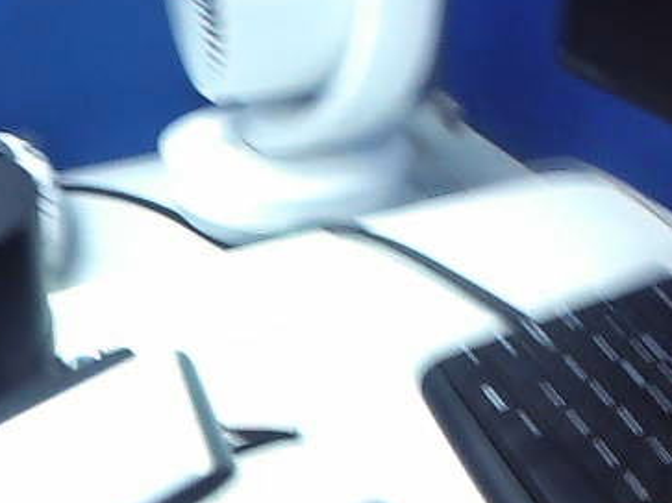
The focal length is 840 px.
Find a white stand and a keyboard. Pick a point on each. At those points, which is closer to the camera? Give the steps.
White stand: pixel (230, 185), depth ~ 65.2 cm
Keyboard: pixel (637, 439), depth ~ 36.4 cm
Depths: 36.4 < 65.2
Closer: keyboard
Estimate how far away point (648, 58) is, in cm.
38.7
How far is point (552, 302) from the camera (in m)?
0.488
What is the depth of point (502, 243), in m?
0.545
